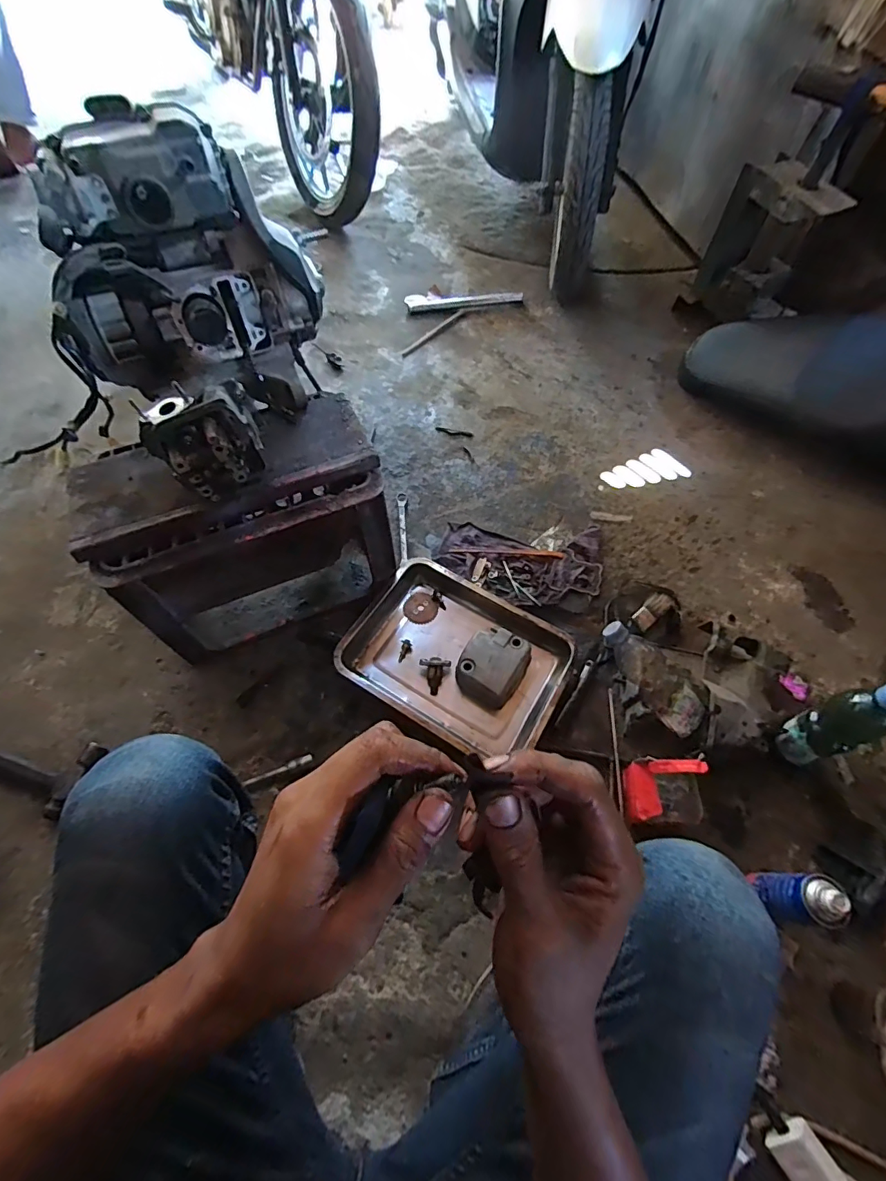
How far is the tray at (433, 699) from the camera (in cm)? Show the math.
Opposite edges: (364, 610), (554, 713)
Actual span: about 36.7 cm
Apparent span = sqrt((554 - 364)^2 + (713 - 610)^2) = 216 px
Focal length: about 480 px
Depth = focal length * actual span / apparent span = 480 * 36.7 / 216 = 81.6 cm
